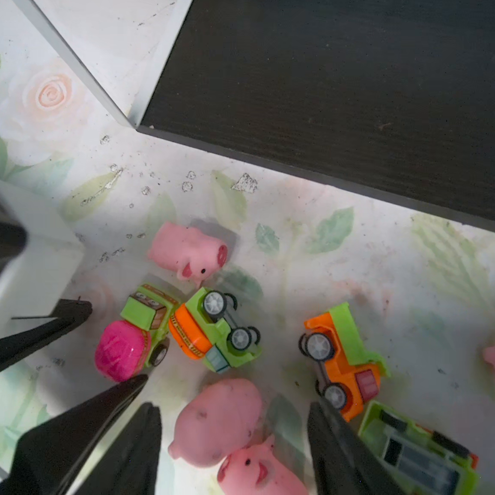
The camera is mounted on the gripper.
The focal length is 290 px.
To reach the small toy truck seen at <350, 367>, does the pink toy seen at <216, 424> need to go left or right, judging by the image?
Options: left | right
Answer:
right
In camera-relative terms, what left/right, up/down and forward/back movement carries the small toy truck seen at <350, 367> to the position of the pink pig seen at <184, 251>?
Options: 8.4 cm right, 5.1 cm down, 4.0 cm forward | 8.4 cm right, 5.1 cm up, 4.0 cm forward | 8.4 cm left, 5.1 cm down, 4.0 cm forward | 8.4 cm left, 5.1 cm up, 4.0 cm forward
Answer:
8.4 cm left, 5.1 cm up, 4.0 cm forward
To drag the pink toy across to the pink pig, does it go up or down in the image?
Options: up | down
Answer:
up
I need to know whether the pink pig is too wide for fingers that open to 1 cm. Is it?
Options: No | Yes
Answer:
Yes
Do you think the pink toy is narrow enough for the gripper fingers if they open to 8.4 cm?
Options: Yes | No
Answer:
Yes
